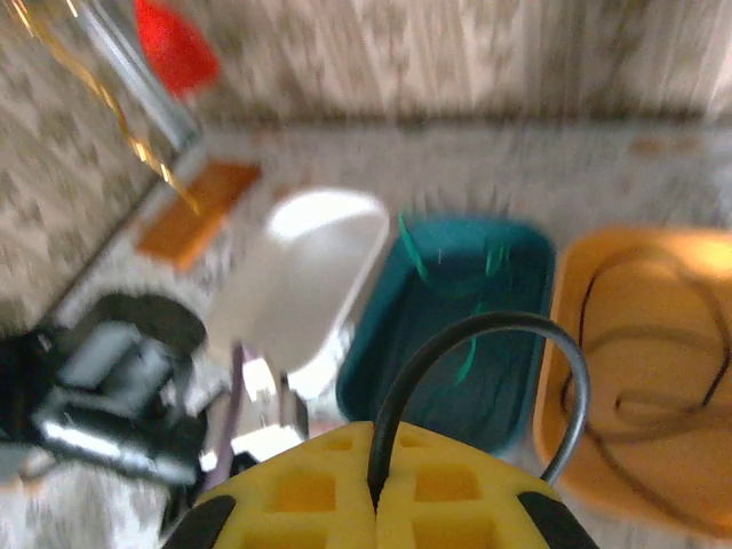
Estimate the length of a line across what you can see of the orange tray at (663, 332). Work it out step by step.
Physical size ≈ 23.6 cm
Opposite edges: (642, 228), (642, 519)
Size in the image = 519 - 228 = 291 px
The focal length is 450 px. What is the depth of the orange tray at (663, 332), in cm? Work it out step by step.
Depth = focal length · physical size / size in the image = 450 · 23.6 / 291 = 36.5 cm
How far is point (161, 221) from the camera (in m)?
0.716
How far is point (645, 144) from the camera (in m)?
0.536
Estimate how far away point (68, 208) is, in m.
0.754
